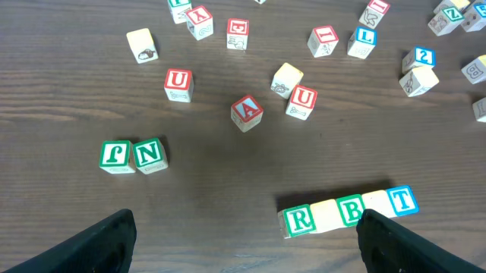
* **sideways move to the red-lettered cube seen at (238, 25) (centimeters; positive means left):** 0.8
* **distance, fingertips to the green-lettered cube seen at (149, 152) (centimeters):** 20.6
* **the red-lettered cube seen at (238, 25) distance along gripper axis (centimeters):** 31.4
* **Up or down in image to aim the gripper at the red-lettered cube seen at (238, 25):** up
